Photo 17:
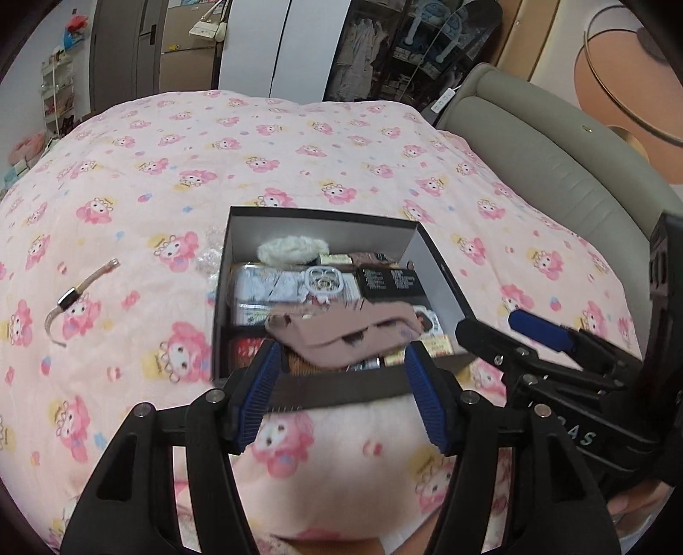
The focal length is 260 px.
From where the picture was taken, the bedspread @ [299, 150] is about 669 millimeters away.
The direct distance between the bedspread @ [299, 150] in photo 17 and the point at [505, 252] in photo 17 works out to 597 millimeters.
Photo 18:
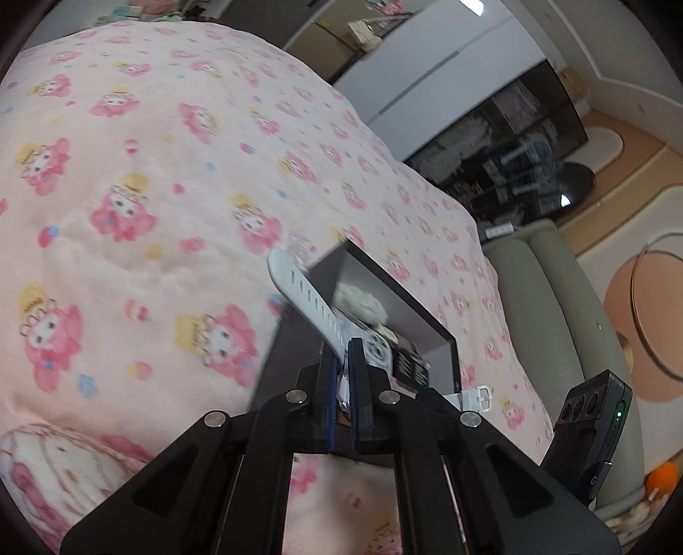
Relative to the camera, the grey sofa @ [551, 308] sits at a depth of 909 millimeters.
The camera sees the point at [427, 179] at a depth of 1885 millimeters.
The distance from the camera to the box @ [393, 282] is 388 millimeters.
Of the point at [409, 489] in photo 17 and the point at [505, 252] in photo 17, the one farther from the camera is the point at [505, 252] in photo 17.
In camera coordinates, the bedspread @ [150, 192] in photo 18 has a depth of 254 millimeters.
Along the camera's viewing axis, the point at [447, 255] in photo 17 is 520 millimeters out.
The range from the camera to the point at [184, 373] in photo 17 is 258 millimeters.
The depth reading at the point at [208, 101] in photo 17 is 768 millimeters.
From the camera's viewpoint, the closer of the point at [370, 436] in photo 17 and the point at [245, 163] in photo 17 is the point at [370, 436] in photo 17.
